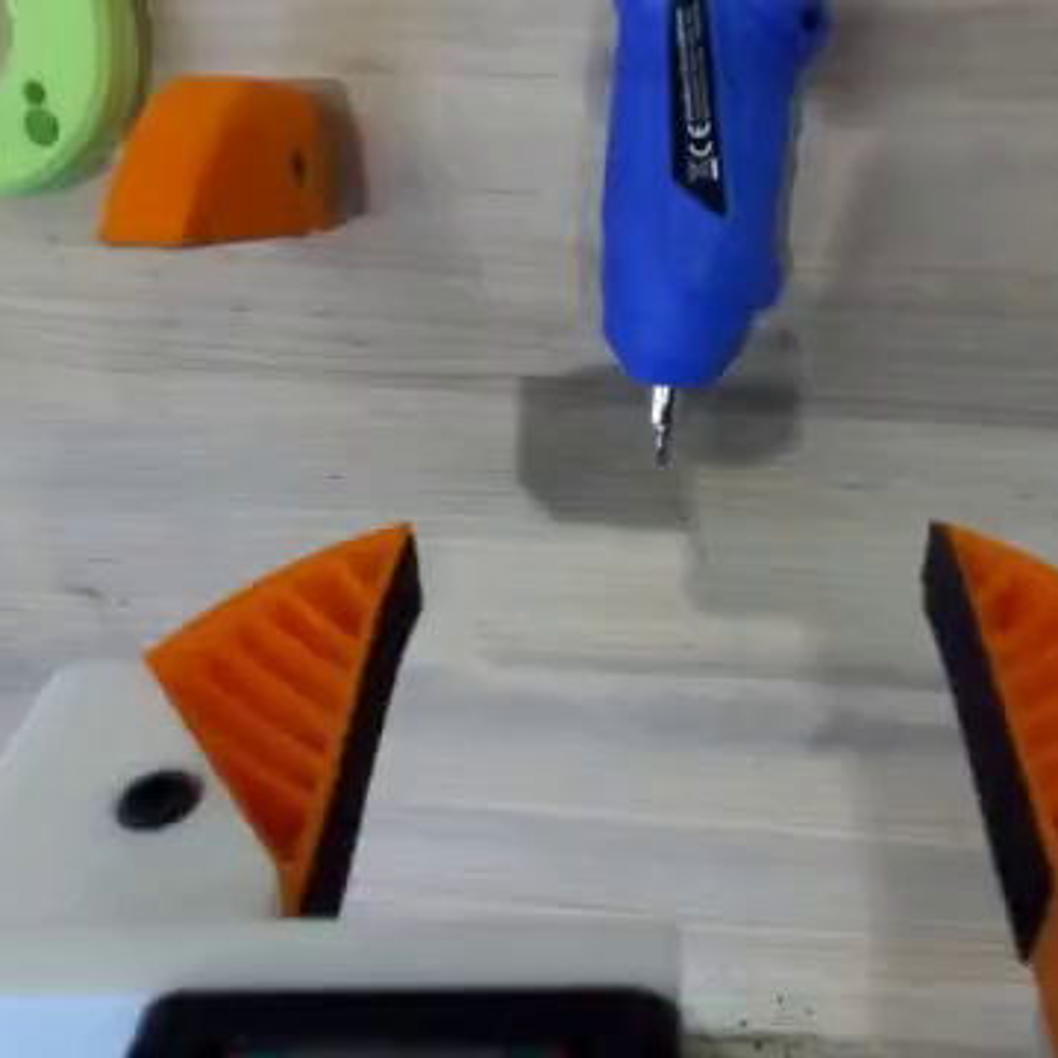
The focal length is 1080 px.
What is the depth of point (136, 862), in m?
0.110
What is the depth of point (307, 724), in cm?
13.7
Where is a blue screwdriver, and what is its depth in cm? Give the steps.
Position in the image: (715, 57)
Edges: (604, 223), (780, 234)
Apparent size = √((780 − 604)² + (234 − 223)²) = 176 px
True size ≈ 4.5 cm
Depth = focal length × true size ÷ apparent size = 1080 × 4.5 ÷ 176 = 27.6 cm
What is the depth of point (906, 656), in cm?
34.6
